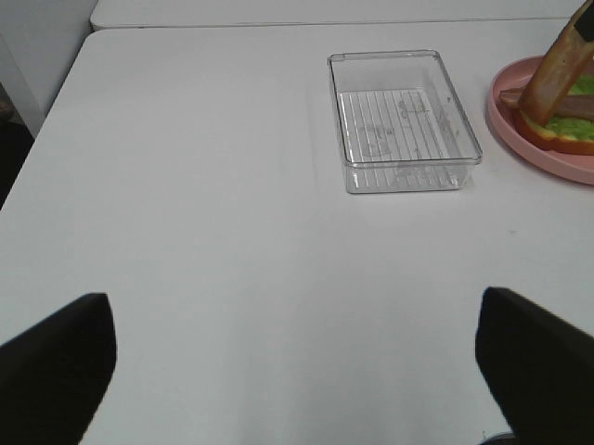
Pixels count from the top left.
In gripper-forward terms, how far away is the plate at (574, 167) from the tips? Around 33.6 cm
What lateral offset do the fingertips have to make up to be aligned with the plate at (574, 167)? Right: 28.2 cm
